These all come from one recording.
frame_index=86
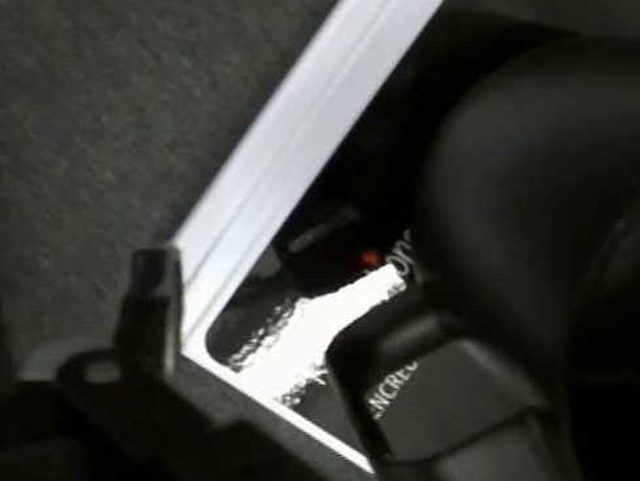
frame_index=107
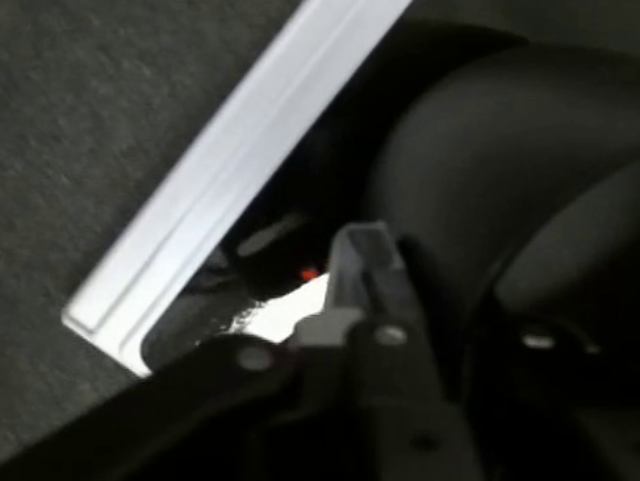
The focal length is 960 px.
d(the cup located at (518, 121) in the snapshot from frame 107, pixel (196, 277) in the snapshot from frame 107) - 9.7 centimetres
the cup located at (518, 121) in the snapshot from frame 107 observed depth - 17.8 centimetres
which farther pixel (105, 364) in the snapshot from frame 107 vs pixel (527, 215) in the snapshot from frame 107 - Pixel (105, 364) in the snapshot from frame 107
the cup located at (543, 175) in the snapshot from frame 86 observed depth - 17.4 centimetres
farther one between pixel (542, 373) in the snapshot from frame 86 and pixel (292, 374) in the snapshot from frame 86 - Pixel (292, 374) in the snapshot from frame 86
